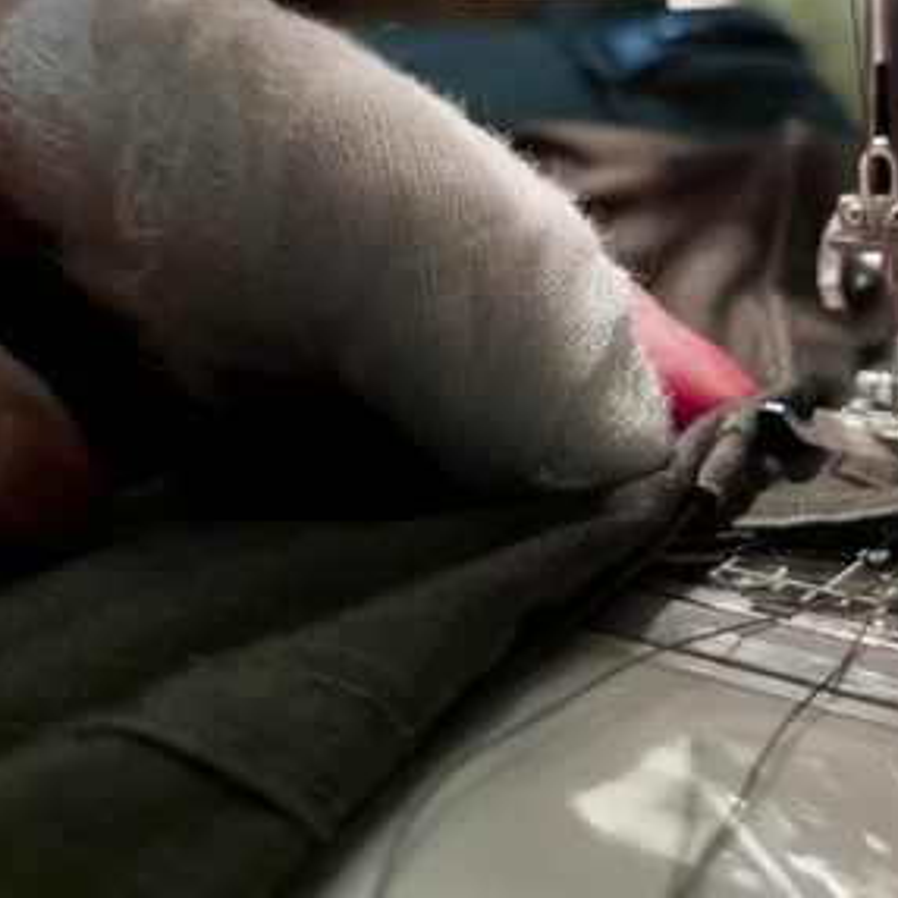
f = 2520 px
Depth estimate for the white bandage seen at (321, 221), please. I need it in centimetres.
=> 22.4
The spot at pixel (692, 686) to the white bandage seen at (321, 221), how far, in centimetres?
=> 5.2
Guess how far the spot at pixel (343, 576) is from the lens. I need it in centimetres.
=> 21.7
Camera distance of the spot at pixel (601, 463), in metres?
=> 0.235
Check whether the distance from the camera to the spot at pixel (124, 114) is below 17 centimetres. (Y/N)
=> N
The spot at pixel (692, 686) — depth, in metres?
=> 0.215
